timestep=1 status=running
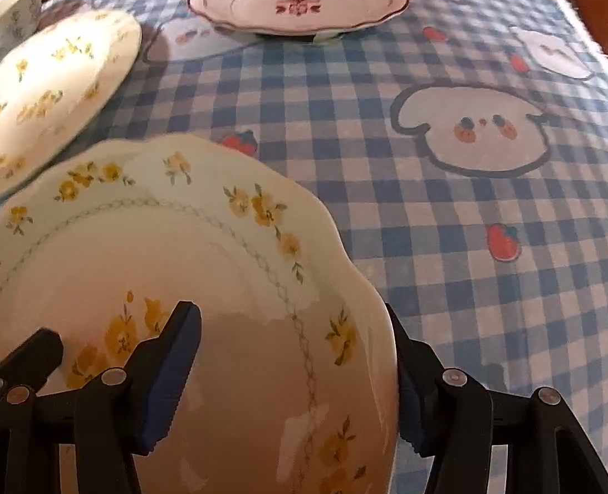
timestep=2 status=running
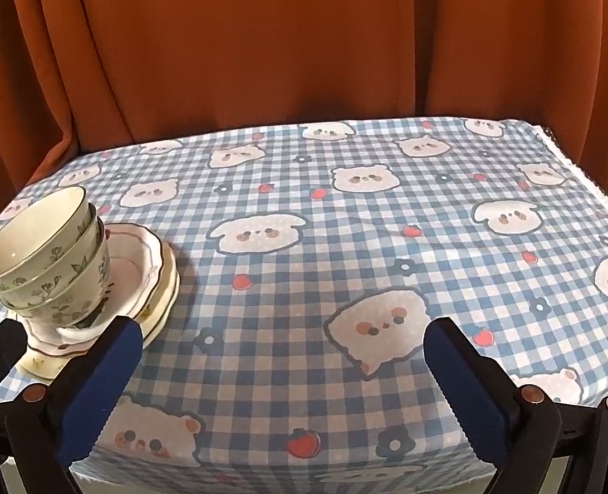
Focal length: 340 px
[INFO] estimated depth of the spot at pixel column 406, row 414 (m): 0.24
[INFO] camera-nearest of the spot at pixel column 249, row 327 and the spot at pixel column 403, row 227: spot at pixel column 249, row 327
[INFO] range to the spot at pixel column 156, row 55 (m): 0.53
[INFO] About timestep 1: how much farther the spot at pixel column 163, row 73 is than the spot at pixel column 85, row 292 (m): 0.08
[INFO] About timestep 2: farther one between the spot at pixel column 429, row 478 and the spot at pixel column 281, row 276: spot at pixel column 281, row 276
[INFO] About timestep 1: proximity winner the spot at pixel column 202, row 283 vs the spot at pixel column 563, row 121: spot at pixel column 202, row 283
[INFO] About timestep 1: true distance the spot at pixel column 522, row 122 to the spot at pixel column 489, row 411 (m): 0.21
